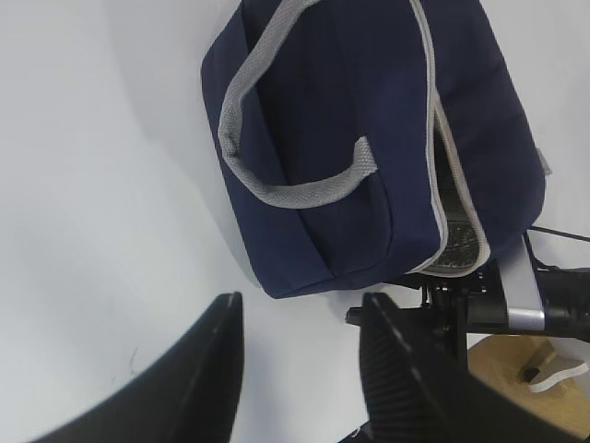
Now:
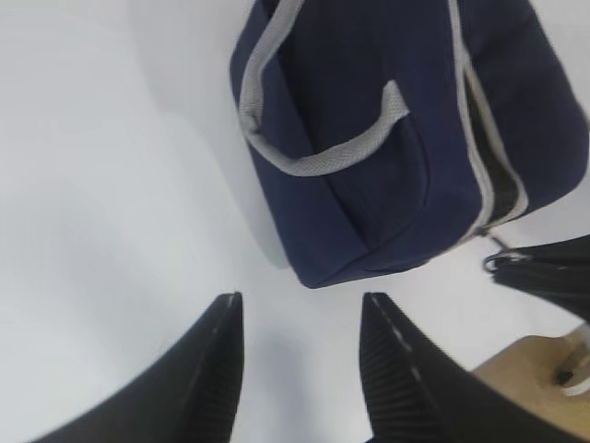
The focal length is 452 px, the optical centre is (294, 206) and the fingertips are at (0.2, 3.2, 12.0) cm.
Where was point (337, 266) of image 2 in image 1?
[302, 284]
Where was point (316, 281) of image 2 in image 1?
[280, 292]
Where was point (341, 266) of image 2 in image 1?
[305, 284]
